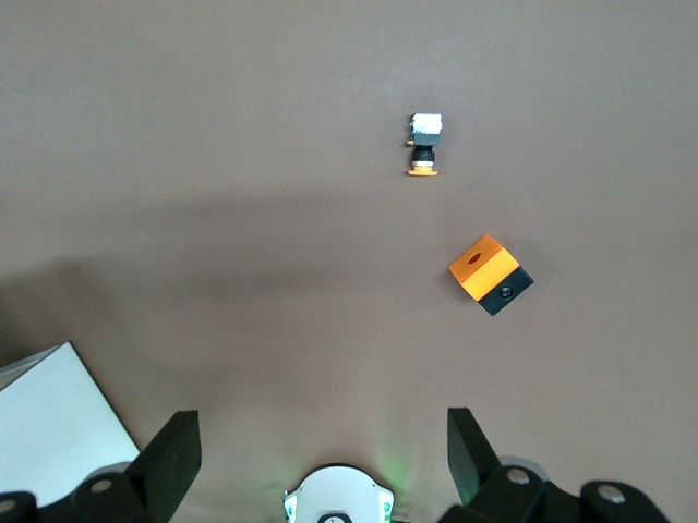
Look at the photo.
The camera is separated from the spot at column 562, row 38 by 52 cm.
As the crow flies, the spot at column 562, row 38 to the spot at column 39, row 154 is 69 cm.
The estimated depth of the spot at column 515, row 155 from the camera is 56 cm.
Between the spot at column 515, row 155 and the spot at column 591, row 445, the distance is 51 cm.
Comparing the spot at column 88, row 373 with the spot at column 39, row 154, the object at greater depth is the spot at column 88, row 373.
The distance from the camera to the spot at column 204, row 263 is 61 cm.
